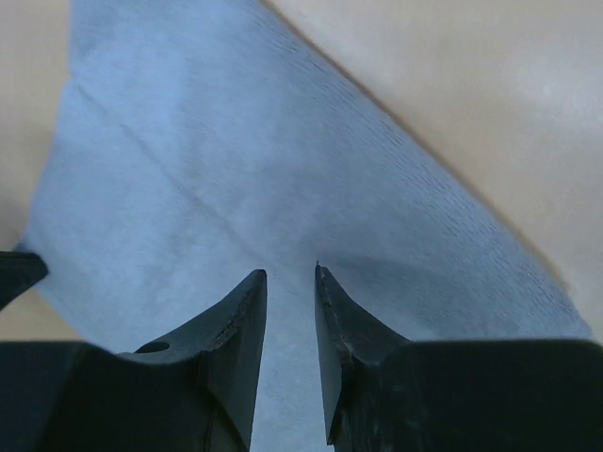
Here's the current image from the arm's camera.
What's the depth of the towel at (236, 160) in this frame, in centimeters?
It's about 17.2 cm away.
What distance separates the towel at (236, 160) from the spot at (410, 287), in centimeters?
Roughly 9.5 cm in a straight line.
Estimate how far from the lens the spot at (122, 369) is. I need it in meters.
Estimated at 0.040 m.
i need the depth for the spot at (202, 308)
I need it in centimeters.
21.2 cm.
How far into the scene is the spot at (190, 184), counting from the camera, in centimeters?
Its depth is about 18.8 cm.
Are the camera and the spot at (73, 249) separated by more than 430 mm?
no
